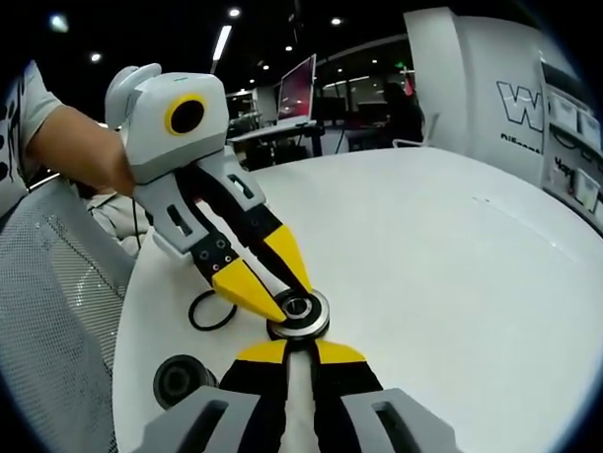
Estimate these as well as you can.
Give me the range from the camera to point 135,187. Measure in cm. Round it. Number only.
10
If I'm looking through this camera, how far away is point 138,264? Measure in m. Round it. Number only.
0.22
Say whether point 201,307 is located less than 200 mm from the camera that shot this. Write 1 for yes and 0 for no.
1
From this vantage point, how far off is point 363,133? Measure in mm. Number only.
1725
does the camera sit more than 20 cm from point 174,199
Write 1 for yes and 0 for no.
0
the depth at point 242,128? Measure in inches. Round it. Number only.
127
